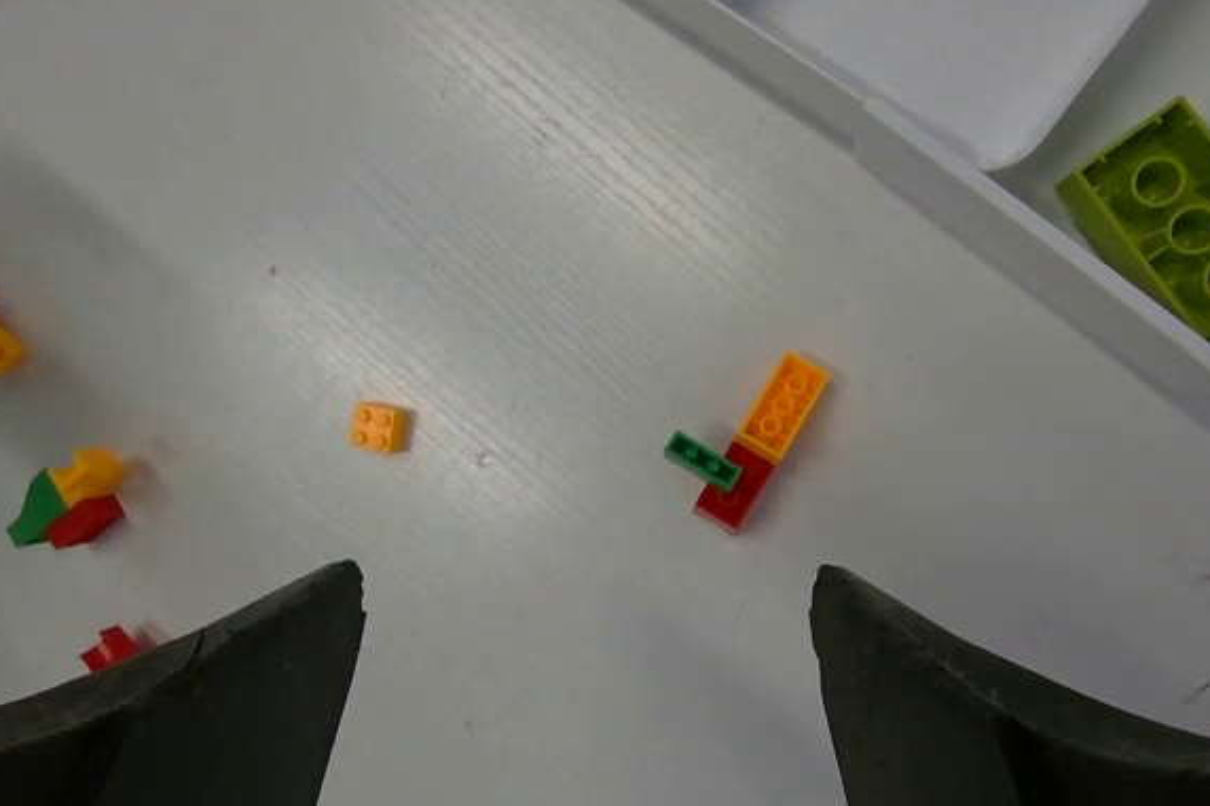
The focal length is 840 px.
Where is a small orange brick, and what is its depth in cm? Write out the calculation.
Pixel: (377, 422)
Edge pixels: (354, 424), (406, 432)
Span in the image = √((406 − 354)² + (432 − 424)²) = 53 px
Actual span ≈ 1.9 cm
Distance = focal length × actual span ÷ span in the image = 840 × 1.9 ÷ 53 = 30.1 cm
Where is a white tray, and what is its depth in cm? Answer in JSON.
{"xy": [942, 77], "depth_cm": 24.9}
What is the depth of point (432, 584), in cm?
30.8
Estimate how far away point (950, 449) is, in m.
0.263
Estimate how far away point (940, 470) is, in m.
0.264
